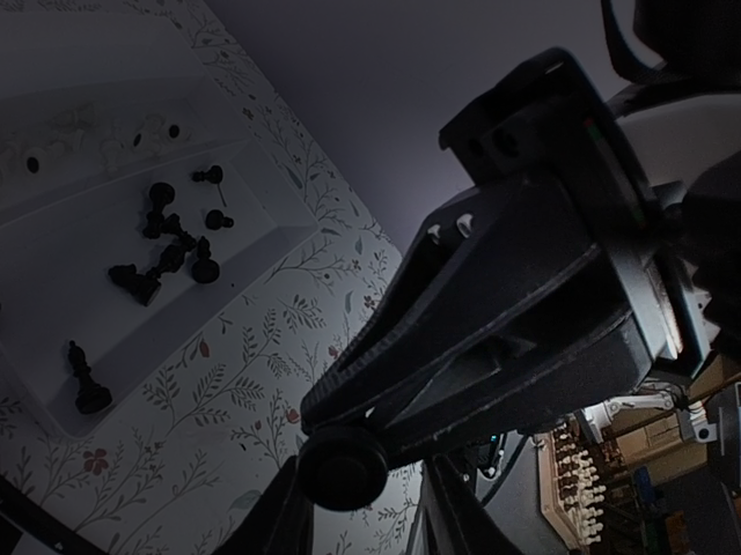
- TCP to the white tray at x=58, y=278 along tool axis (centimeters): 9
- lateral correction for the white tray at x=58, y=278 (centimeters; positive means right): -17
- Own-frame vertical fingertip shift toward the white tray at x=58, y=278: up
